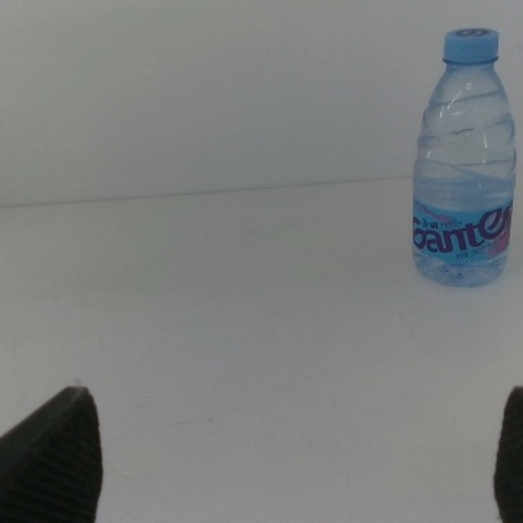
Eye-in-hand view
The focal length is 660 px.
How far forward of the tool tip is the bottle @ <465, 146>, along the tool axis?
0.304 meters
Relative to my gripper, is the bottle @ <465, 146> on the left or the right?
right
